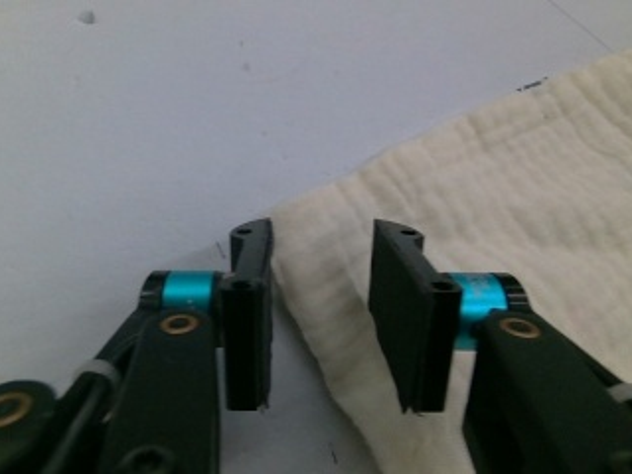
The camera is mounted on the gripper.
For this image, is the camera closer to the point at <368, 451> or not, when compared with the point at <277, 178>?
yes
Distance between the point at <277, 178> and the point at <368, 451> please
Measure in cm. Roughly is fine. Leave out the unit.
8
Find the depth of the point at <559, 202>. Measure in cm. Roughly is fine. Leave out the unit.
15
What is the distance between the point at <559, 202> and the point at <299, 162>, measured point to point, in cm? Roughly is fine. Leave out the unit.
9
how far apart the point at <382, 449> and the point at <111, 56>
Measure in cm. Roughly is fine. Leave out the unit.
14
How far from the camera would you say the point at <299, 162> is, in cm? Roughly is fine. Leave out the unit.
13
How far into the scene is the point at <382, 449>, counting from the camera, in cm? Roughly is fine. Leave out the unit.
10
